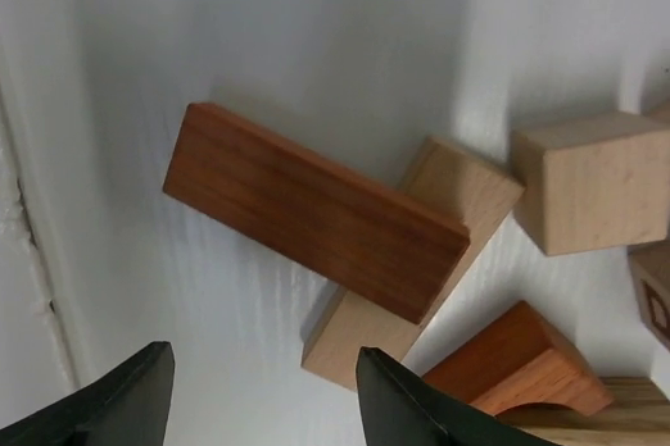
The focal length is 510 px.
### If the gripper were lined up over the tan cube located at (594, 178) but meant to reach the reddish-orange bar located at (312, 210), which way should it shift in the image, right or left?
Left

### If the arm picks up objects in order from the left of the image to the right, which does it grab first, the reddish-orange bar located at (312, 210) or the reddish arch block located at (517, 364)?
The reddish-orange bar

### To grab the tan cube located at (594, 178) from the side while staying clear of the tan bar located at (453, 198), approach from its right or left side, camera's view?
Right

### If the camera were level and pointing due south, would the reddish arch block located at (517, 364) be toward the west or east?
West

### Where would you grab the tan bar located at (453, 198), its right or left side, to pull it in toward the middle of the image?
Left

